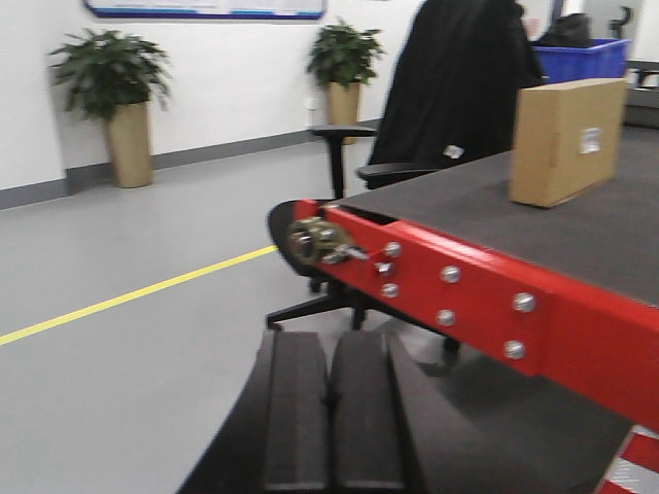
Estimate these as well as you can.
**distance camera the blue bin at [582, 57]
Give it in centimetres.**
218.4 centimetres

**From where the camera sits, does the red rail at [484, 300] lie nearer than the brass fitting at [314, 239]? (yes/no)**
yes

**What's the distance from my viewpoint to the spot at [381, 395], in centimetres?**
9.7 centimetres

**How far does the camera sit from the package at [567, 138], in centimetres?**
72.2 centimetres

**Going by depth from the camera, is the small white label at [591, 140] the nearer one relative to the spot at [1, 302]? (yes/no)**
yes

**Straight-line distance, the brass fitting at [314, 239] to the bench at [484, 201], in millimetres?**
278 millimetres

